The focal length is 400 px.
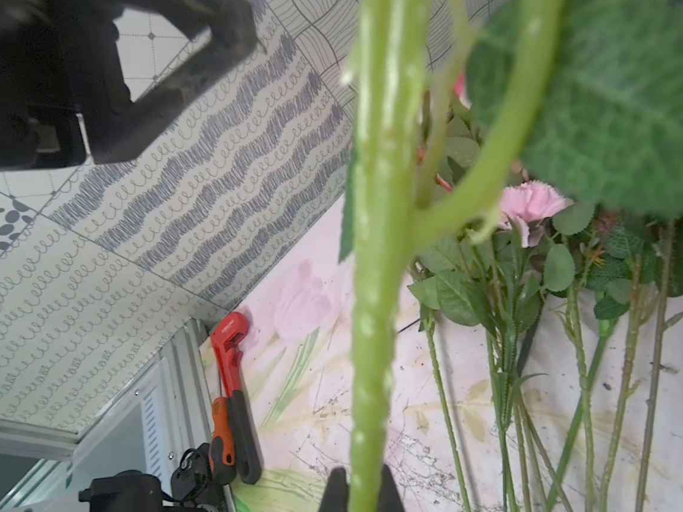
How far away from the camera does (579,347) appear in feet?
1.00

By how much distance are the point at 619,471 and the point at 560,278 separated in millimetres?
135

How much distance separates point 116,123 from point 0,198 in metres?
0.43

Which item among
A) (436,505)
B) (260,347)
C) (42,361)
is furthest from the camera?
(42,361)

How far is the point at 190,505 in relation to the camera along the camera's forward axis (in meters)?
0.47

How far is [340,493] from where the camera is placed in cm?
8.2

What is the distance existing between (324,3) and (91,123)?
1.401 ft

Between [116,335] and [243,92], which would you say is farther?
[116,335]

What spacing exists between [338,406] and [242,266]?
11.85 inches

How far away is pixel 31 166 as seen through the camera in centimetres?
13.2

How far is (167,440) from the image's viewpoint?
0.56 metres

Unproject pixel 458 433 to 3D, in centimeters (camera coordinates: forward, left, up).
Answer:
(35.4, -10.6, -14.9)

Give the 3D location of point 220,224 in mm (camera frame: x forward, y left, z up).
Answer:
(593, 176, 43)

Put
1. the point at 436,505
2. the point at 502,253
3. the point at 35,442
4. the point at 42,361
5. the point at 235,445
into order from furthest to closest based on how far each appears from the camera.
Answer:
the point at 35,442 → the point at 42,361 → the point at 235,445 → the point at 502,253 → the point at 436,505

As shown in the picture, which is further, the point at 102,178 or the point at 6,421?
the point at 6,421

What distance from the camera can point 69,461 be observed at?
26.91 inches

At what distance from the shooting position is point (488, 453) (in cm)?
33.3

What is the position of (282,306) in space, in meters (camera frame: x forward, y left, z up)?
(0.556, 0.081, -0.065)

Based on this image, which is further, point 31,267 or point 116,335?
point 116,335

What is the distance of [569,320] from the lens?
0.32 metres

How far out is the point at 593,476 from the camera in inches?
11.22

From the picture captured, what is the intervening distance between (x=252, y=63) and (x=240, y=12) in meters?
0.40

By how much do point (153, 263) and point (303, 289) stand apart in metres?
0.22
